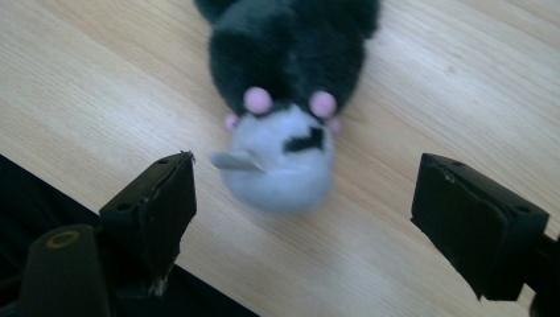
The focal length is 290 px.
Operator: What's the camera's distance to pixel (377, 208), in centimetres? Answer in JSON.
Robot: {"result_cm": 16.6}
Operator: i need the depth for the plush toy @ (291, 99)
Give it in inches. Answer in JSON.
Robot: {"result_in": 4.7}
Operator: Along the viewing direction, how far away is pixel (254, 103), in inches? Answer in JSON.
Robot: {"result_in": 4.5}
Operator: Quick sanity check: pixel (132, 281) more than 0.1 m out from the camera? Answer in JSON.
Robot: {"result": false}
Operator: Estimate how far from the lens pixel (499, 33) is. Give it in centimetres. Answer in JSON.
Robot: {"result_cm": 15.2}
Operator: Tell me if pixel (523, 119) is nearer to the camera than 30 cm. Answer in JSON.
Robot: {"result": true}
